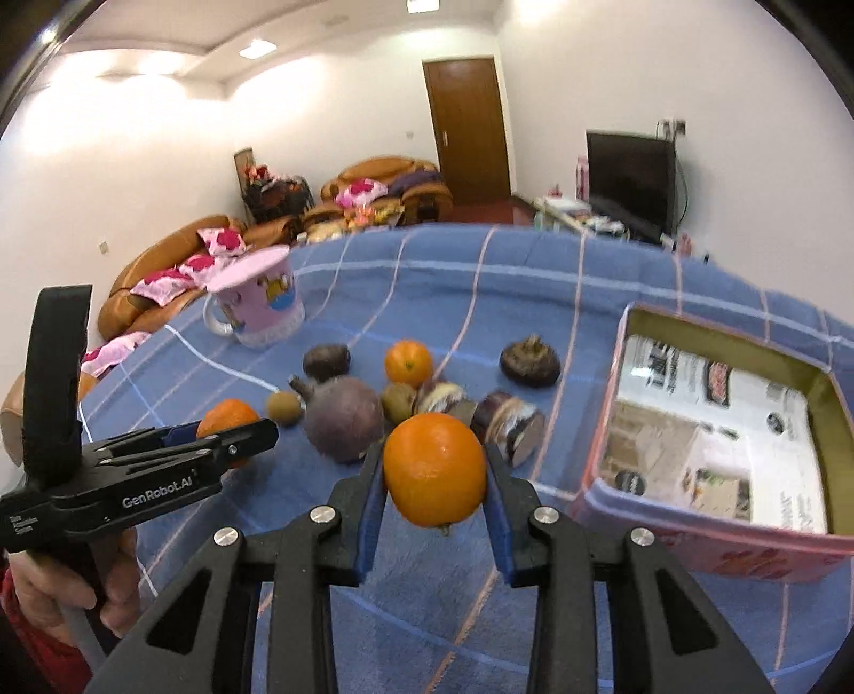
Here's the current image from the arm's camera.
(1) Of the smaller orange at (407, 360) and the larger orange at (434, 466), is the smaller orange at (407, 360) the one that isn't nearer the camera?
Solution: yes
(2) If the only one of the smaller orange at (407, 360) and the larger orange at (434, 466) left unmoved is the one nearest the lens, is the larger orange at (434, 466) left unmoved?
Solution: yes
